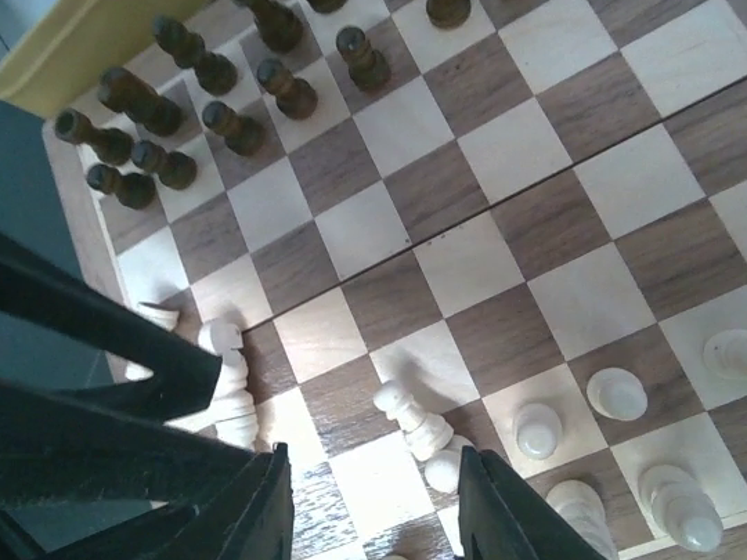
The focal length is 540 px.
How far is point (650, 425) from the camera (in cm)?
16.8
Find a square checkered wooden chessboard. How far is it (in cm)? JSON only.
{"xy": [566, 195], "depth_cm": 18.3}
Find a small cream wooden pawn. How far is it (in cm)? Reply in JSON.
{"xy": [735, 354], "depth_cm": 15.0}
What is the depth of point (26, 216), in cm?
29.7
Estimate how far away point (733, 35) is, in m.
0.171
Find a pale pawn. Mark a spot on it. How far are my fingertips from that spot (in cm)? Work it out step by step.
Where the fingertips would meet: pixel (375, 478), depth ≈ 9.6 cm
Pale pawn: pixel (679, 506), depth ≈ 13.4 cm
Forward = object depth − fingertip depth = 13.4 − 9.6 = 3.8 cm
Right of the fingertips ≈ 7.7 cm
Down from the fingertips ≈ 2.1 cm
Distance = √(forward² + right² + down²) = √(3.8² + 7.7² + 2.1²) = 8.8 cm
